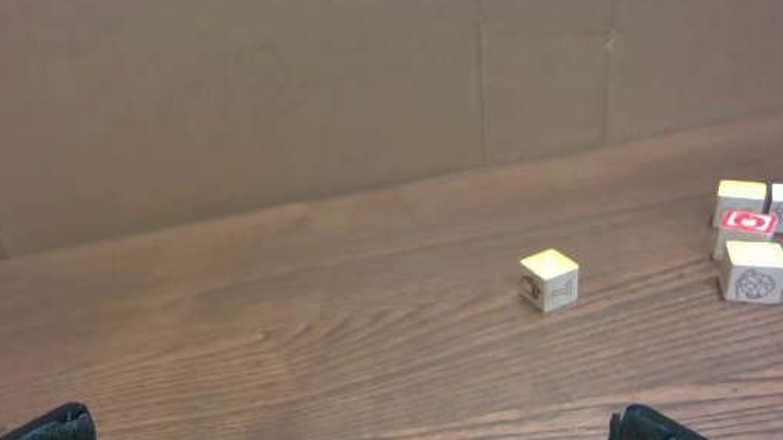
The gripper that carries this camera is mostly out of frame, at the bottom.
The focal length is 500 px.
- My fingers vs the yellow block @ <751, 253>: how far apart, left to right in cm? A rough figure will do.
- 27 cm right
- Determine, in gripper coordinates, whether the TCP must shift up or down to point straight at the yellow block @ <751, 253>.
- down
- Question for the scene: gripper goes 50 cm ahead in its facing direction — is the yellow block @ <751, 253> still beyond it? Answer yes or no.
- no
